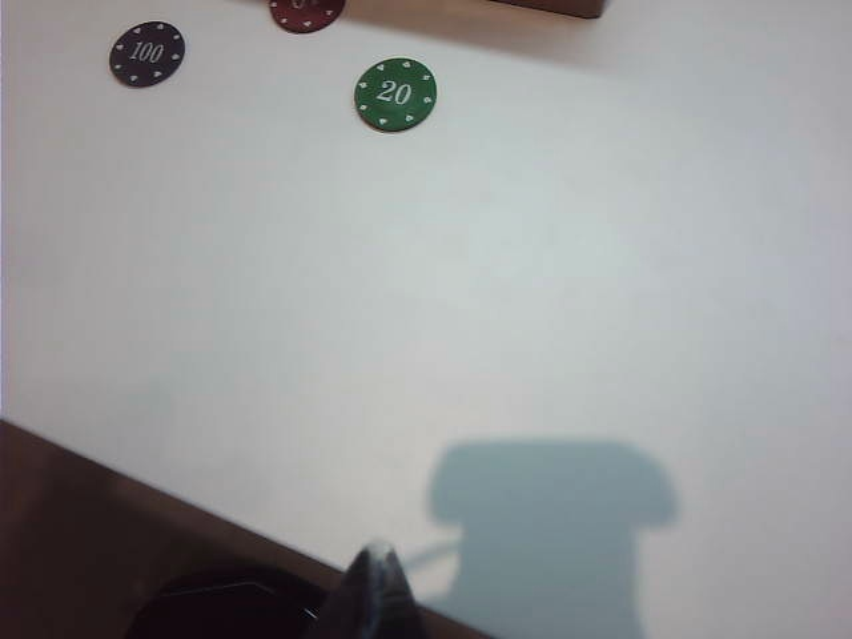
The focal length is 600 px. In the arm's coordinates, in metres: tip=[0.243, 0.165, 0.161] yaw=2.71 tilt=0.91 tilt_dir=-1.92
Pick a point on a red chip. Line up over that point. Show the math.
Red chip: at (300, 20)
Spot straight below the gripper: (450, 548)
Offset right in the picture ≈ -0.077 m
Offset up in the picture ≈ 0.244 m
Picture right, in the arm's axes = (cos(yaw), sin(yaw)) = (cos(2.71), sin(2.71)) = (-0.908, 0.418)
Picture up, in the arm's axes = (-sin(yaw), cos(yaw)) = (-0.418, -0.908)
Move = offset right × picture right + offset up × picture up = -0.077 × (-0.908, 0.418) + 0.244 × (-0.418, -0.908) = (-0.032, -0.254) m
New position = tip + move = (0.243, 0.165) + (-0.032, -0.254) = (0.211, -0.089) m
Distance to move = √((-0.032)² + (-0.254)²) = 0.256 m
Already lined up (within 0.02 m)? 0.256 ≥ 0.02, so no
